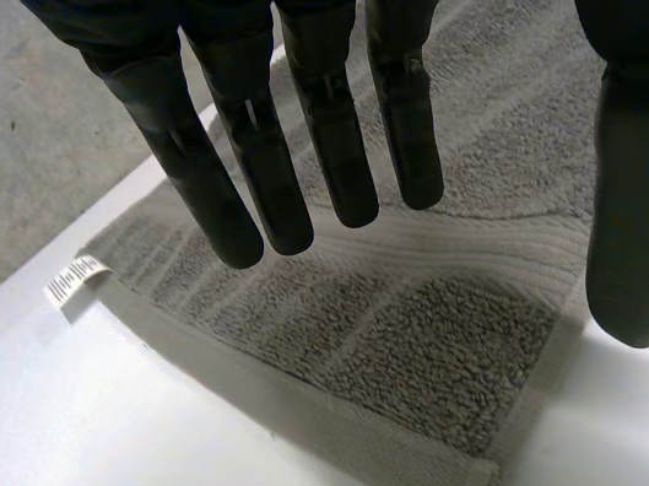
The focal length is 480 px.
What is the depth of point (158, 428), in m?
0.20
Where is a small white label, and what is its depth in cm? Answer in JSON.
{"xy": [86, 266], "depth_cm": 32.6}
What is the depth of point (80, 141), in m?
0.51
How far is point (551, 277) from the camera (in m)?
0.15
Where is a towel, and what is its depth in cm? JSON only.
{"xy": [401, 349], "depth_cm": 16.4}
